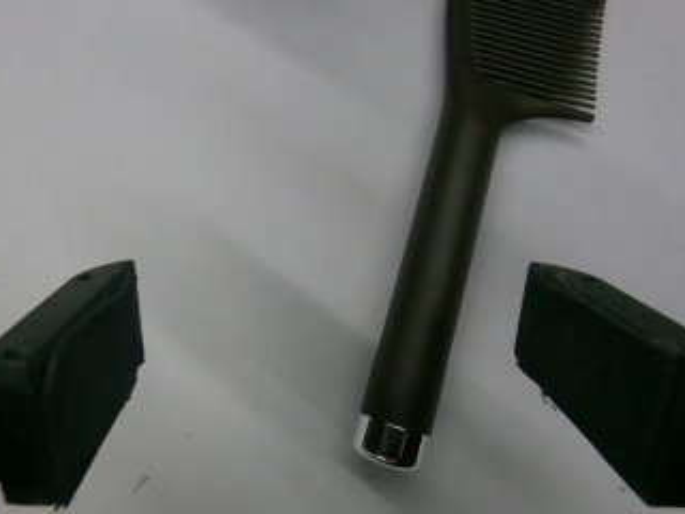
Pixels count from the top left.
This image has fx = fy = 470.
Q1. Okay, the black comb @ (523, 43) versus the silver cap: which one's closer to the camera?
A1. Between the black comb @ (523, 43) and the silver cap, the one closer to the camera is the silver cap.

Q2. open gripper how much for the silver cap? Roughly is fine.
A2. Edge to edge, the silver cap spans 1 cm.

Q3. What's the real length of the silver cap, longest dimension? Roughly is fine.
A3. In the real world, the longest dimension of the silver cap is about 2 cm.

